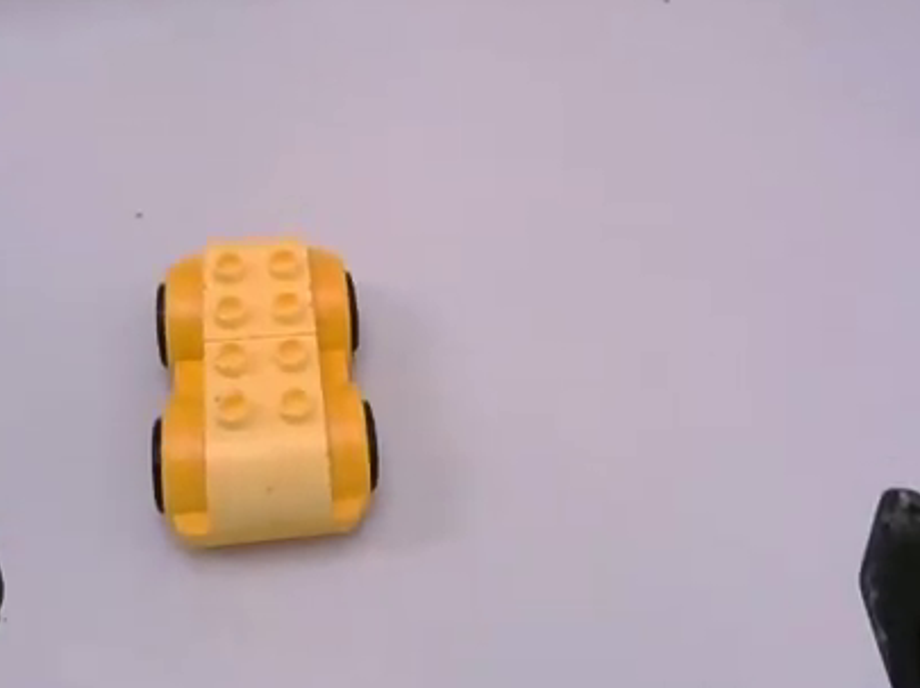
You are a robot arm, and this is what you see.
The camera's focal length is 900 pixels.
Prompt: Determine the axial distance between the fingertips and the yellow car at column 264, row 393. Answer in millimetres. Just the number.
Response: 124

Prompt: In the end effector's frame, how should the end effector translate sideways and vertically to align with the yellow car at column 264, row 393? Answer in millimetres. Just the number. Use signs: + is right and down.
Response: (-45, 73)

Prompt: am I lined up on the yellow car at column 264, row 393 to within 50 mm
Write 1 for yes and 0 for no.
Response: 0

